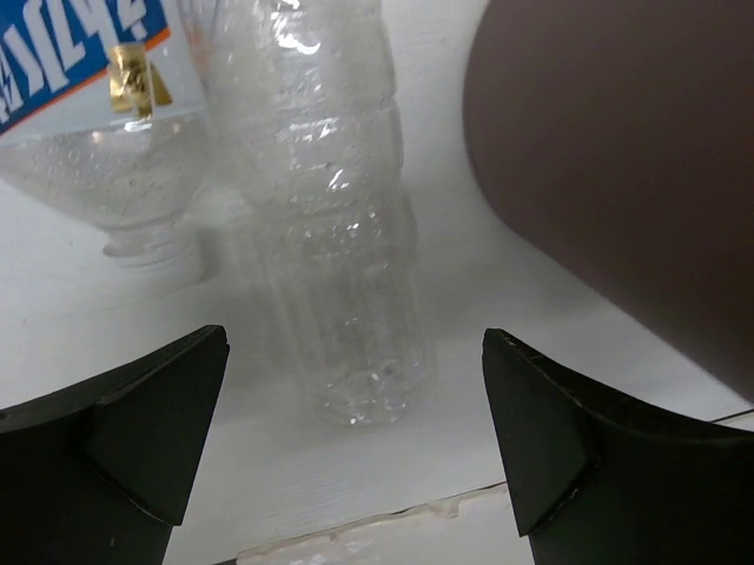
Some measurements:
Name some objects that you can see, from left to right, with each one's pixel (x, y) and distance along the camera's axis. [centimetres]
1. clear plastic bottle: [103, 123], 12.2 cm
2. clear plastic bottle: [304, 111], 14.1 cm

